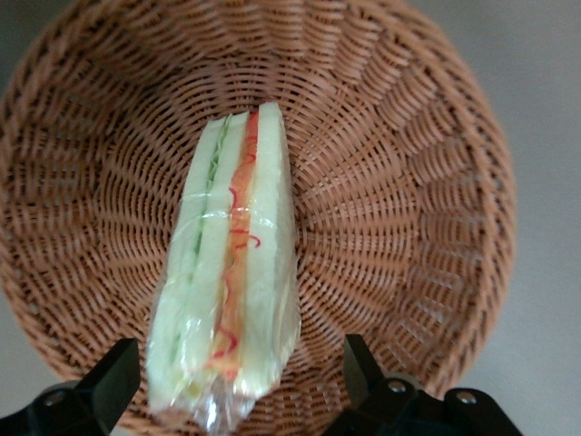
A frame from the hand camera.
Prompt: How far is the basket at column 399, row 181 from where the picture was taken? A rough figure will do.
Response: 9 inches

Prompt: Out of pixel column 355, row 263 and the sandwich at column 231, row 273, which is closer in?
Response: the sandwich at column 231, row 273

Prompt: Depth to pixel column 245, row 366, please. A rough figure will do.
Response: 5 inches

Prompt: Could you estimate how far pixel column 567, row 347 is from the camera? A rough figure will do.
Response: 10 inches

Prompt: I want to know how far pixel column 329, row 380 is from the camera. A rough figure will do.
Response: 10 inches

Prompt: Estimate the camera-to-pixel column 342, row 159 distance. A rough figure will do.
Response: 9 inches

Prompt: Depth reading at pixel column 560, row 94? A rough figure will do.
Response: 8 inches

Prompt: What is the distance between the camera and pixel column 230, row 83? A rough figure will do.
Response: 8 inches

